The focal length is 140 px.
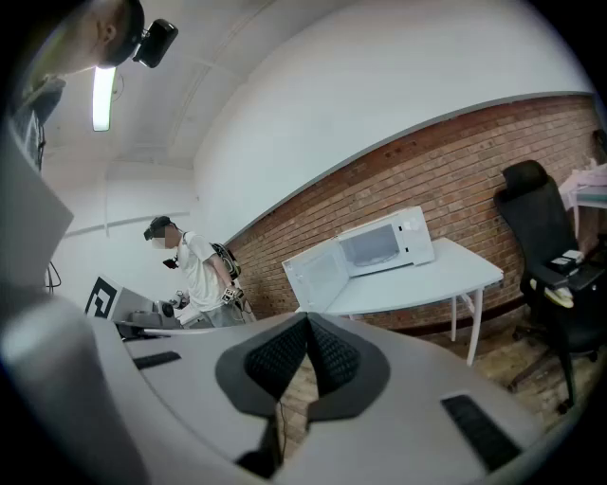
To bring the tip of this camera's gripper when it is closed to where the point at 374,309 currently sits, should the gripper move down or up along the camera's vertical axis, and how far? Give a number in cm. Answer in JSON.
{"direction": "down", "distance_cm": 18.7}

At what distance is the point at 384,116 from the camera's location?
0.617 meters

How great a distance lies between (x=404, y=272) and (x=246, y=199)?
1.476m

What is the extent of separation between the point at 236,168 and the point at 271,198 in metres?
0.656

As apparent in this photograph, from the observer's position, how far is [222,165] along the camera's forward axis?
155.7 cm

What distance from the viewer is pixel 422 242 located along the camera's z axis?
1.672 ft

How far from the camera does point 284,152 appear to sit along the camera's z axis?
1036 mm

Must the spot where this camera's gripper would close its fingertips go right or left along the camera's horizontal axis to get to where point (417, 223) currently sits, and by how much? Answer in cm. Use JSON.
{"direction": "right", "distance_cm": 48.0}

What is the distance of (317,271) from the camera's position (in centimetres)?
58.3

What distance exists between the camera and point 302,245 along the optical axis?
1.314 m

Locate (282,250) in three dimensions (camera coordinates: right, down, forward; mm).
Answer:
(-231, 109, 1472)

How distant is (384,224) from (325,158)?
1.929 feet

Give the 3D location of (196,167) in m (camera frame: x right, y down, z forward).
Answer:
(-1.935, -1.314, 2.057)

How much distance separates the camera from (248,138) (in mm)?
1220

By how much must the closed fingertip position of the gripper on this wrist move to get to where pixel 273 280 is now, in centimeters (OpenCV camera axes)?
(-36.2, 43.8, 155.6)

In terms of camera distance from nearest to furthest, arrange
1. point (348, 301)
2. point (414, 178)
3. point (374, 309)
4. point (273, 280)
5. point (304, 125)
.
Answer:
point (374, 309) → point (348, 301) → point (414, 178) → point (304, 125) → point (273, 280)

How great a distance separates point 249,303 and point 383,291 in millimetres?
2198

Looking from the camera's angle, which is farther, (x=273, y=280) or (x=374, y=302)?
(x=273, y=280)

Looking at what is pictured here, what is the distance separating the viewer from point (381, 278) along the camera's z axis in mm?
615

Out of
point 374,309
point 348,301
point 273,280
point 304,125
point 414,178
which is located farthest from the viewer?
point 273,280

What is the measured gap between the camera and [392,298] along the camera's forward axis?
1.460 feet

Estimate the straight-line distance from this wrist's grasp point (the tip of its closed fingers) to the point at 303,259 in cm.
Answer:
43.5

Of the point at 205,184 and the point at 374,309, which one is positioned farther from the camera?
the point at 205,184

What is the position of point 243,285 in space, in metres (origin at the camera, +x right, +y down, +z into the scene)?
(-0.971, 0.726, 2.119)

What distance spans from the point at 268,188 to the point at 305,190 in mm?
332

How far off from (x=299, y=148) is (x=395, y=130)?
0.656 meters

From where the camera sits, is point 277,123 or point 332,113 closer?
point 332,113
